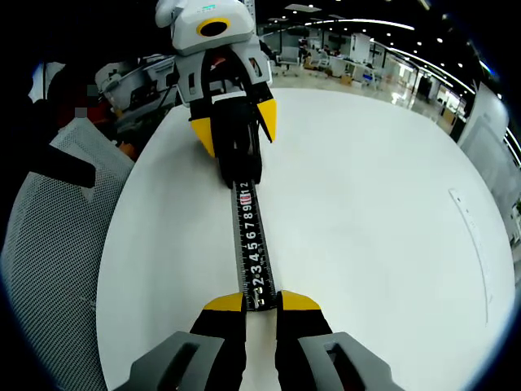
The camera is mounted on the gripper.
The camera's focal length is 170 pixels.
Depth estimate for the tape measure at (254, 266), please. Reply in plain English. Estimated at 130 mm.
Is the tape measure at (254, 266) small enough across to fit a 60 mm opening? yes
